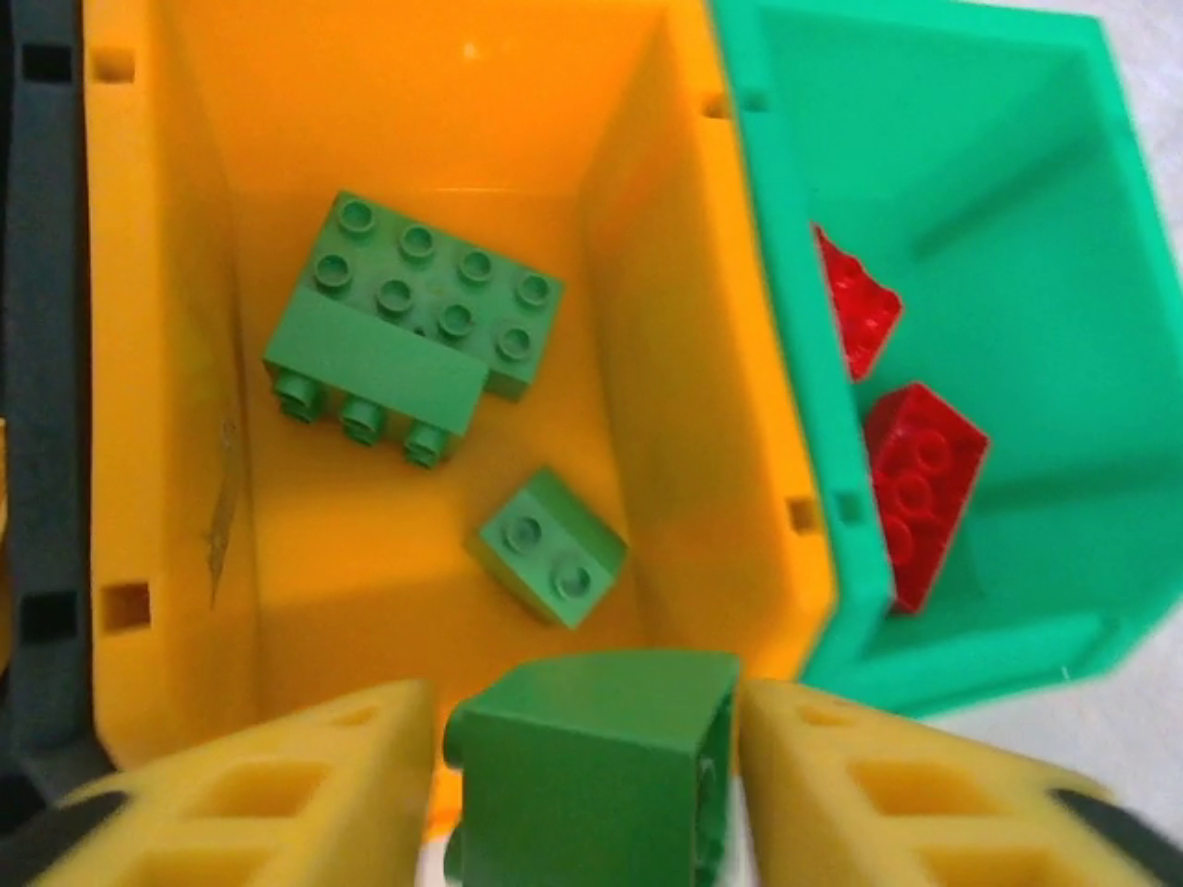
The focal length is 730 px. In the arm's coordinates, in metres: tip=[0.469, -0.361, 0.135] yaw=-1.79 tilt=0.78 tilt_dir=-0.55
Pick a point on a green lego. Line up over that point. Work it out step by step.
Green lego: pixel (592, 760)
Going straight down, the gripper lands at: (587, 720)
Error right in the picture ≈ -0.004 m
Error up in the picture ≈ -0.003 m
Picture right, in the arm's axes = (cos(yaw), sin(yaw)) = (cos(-1.79), sin(-1.79)) = (-0.217, -0.976)
Picture up, in the arm's axes = (-sin(yaw), cos(yaw)) = (0.976, -0.217)
Move = error right · picture right + error up · picture up = -0.004 · (-0.217, -0.976) + (-0.003) · (0.976, -0.217) = (-0.002, 0.005) m
New position = tip + move = (0.469, -0.361) + (-0.002, 0.005) = (0.467, -0.356) m
Length of the move = √((-0.002)² + 0.005²) = 0.005 m
Lined up to begin with (within 0.02 m)? 0.005 < 0.02, so yes
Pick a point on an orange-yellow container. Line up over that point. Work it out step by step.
Orange-yellow container: pixel (167, 462)
Going straight down, the gripper lands at: (587, 720)
Error right in the picture ≈ -0.058 m
Error up in the picture ≈ 0.036 m
Picture right, in the arm's axes = (cos(yaw), sin(yaw)) = (cos(-1.79), sin(-1.79)) = (-0.217, -0.976)
Picture up, in the arm's axes = (-sin(yaw), cos(yaw)) = (0.976, -0.217)
Move = error right · picture right + error up · picture up = -0.058 · (-0.217, -0.976) + 0.036 · (0.976, -0.217) = (0.048, 0.049) m
New position = tip + move = (0.469, -0.361) + (0.048, 0.049) = (0.517, -0.312) m
Length of the move = √(0.048² + 0.049²) = 0.069 m
Lined up to begin with (within 0.02 m)? 0.069 ≥ 0.02, so no
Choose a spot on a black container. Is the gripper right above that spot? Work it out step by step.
Black container: pixel (39, 370)
Going straight down, the gripper lands at: (587, 720)
Error right in the picture ≈ -0.077 m
Error up in the picture ≈ 0.050 m
Picture right, in the arm's axes = (cos(yaw), sin(yaw)) = (cos(-1.79), sin(-1.79)) = (-0.217, -0.976)
Picture up, in the arm's axes = (-sin(yaw), cos(yaw)) = (0.976, -0.217)
Move = error right · picture right + error up · picture up = -0.077 · (-0.217, -0.976) + 0.050 · (0.976, -0.217) = (0.066, 0.064) m
New position = tip + move = (0.469, -0.361) + (0.066, 0.064) = (0.535, -0.297) m
Length of the move = √(0.066² + 0.064²) = 0.092 m
Lined up (within 0.02 m)? 0.092 ≥ 0.02, so no
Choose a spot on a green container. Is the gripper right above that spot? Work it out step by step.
Green container: pixel (1036, 241)
Going straight down, the gripper lands at: (587, 720)
Error right in the picture ≈ 0.155 m
Error up in the picture ≈ 0.122 m
Picture right, in the arm's axes = (cos(yaw), sin(yaw)) = (cos(-1.79), sin(-1.79)) = (-0.217, -0.976)
Picture up, in the arm's axes = (-sin(yaw), cos(yaw)) = (0.976, -0.217)
Move = error right · picture right + error up · picture up = 0.155 · (-0.217, -0.976) + 0.122 · (0.976, -0.217) = (0.085, -0.178) m
New position = tip + move = (0.469, -0.361) + (0.085, -0.178) = (0.554, -0.539) m
Length of the move = √(0.085² + (-0.178)²) = 0.197 m
Lined up (within 0.02 m)? 0.197 ≥ 0.02, so no
